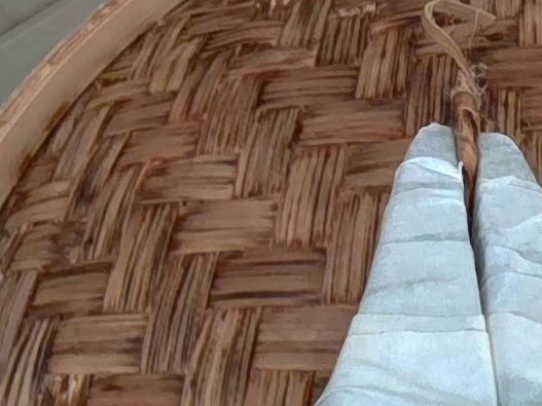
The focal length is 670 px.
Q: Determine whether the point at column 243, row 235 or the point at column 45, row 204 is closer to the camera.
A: the point at column 243, row 235
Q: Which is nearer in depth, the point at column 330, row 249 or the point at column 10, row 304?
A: the point at column 330, row 249
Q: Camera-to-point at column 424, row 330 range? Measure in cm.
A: about 8.3 cm
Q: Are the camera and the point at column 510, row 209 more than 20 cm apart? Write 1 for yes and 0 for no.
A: 0
